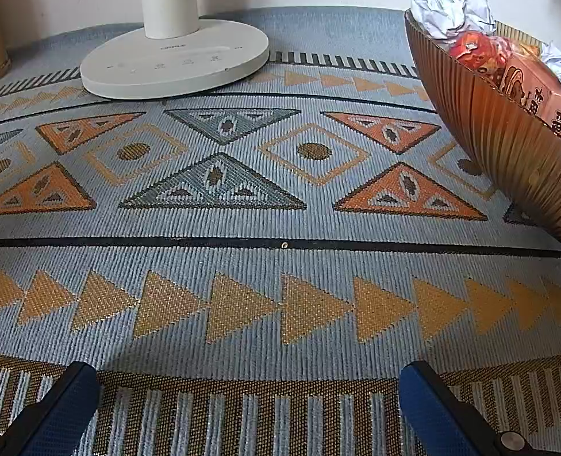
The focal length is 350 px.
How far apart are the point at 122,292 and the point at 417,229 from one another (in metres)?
0.13

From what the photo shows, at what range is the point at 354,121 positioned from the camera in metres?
0.21

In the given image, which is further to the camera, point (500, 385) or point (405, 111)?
point (405, 111)

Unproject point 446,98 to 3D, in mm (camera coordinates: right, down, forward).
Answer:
(86, -67, 159)

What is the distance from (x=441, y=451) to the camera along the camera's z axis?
74 mm

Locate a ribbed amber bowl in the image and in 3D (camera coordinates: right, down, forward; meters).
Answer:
[525, 167], at (0.108, -0.029, 0.128)

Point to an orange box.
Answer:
[542, 98]

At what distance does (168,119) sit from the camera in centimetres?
20.4

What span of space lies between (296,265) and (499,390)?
97mm

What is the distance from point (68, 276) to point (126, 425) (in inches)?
2.69

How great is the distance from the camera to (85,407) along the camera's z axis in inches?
3.40

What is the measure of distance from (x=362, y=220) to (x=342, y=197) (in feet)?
0.05

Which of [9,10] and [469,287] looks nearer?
[469,287]

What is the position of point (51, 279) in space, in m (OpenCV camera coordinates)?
(-0.096, 0.020, 0.126)

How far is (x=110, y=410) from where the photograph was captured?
0.313ft

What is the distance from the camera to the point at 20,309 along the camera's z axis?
11.5cm

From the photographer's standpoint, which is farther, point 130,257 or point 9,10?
point 9,10

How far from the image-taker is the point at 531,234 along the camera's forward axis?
0.16 meters

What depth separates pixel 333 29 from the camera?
0.33 metres

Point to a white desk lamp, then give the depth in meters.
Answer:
[175,58], 0.234 meters
